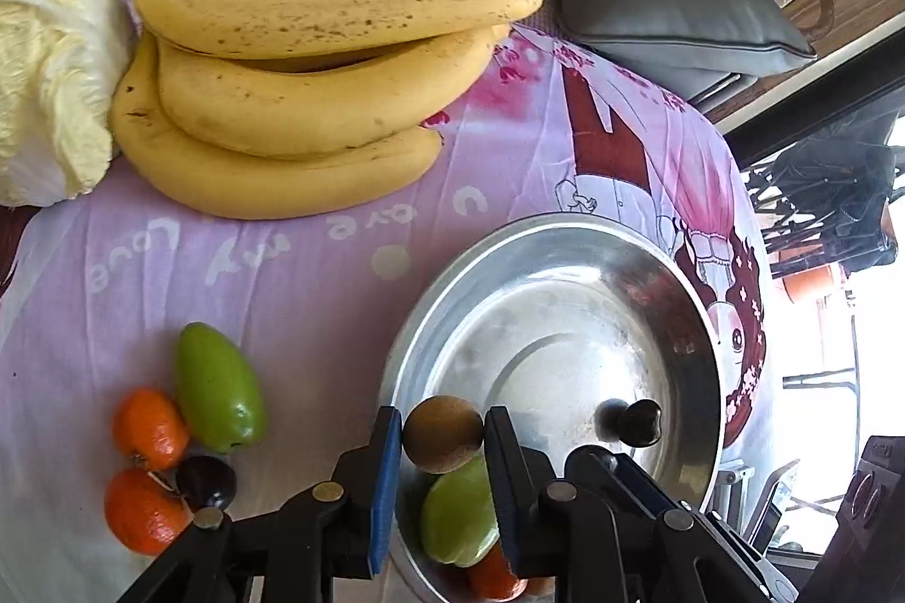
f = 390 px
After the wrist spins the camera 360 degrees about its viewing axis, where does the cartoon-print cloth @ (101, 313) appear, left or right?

left

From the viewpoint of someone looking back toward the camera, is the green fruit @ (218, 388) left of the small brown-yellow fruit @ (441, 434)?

no

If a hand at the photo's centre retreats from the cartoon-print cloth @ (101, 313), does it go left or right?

right

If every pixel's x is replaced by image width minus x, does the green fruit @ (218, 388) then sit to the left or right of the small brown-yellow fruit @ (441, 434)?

right

